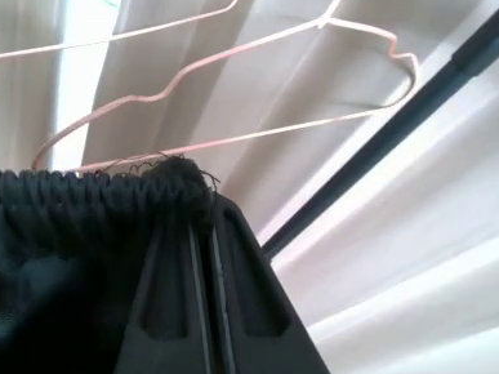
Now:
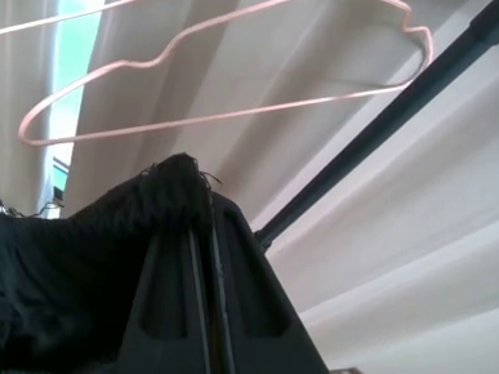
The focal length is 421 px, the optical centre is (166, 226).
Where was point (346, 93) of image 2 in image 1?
[342, 115]
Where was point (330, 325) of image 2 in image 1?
[334, 343]
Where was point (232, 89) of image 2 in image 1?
[233, 111]
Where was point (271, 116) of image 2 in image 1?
[270, 139]
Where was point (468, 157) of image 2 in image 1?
[463, 177]
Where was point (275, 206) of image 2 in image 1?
[276, 224]
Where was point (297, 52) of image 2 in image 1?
[295, 76]
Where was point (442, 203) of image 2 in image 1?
[440, 221]
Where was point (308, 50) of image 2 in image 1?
[306, 75]
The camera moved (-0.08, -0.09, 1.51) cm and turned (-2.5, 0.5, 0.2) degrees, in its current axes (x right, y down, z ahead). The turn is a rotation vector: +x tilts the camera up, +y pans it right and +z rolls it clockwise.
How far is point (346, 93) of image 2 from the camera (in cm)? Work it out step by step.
Match in image 1: (342, 115)
Lens distortion: small
Corrected for the turn = (342, 115) rotated by (2.5, -0.5, -0.2) degrees = (339, 95)
Parallax in x = 339 - 346 = -7 px, too small to triangulate
Estimated depth ≈ 52.0 cm
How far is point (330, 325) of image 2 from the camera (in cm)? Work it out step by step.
Match in image 1: (334, 343)
Lens distortion: small
Corrected for the turn = (334, 343) rotated by (2.5, -0.5, -0.2) degrees = (328, 323)
Parallax in x = 328 - 330 = -2 px, too small to triangulate
Estimated depth ≈ 98.0 cm
